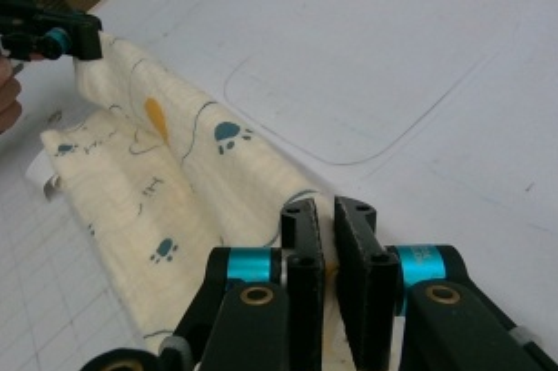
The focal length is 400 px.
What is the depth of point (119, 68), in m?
0.256
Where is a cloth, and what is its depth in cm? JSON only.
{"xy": [177, 184], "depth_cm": 22.8}
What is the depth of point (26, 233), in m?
0.273
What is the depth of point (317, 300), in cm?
7.8
